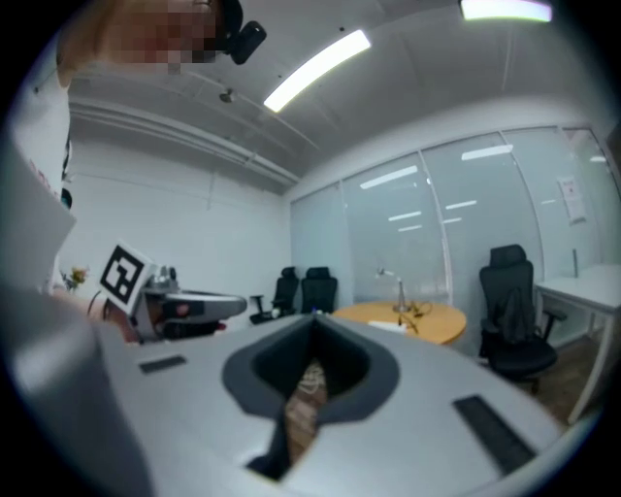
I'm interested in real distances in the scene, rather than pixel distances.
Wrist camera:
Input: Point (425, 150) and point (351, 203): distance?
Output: 4ft
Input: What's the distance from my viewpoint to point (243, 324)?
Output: 6ft
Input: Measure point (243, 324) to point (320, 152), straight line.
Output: 10ft
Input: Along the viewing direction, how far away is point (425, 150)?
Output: 4ft
